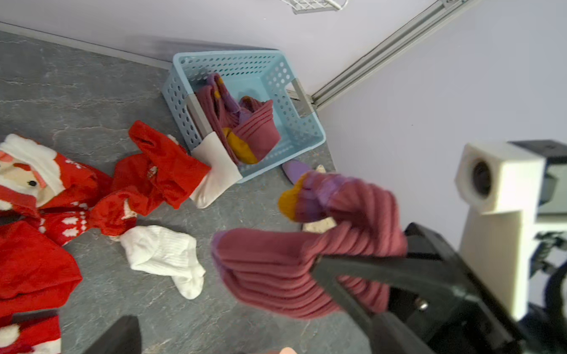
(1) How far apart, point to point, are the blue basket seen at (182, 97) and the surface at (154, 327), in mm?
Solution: 307 mm
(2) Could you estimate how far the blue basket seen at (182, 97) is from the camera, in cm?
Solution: 42.8 cm
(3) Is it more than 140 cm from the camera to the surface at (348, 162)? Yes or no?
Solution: no
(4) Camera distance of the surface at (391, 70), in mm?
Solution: 732 mm
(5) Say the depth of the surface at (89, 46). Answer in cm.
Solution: 40.5 cm
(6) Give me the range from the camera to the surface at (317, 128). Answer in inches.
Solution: 24.4 in
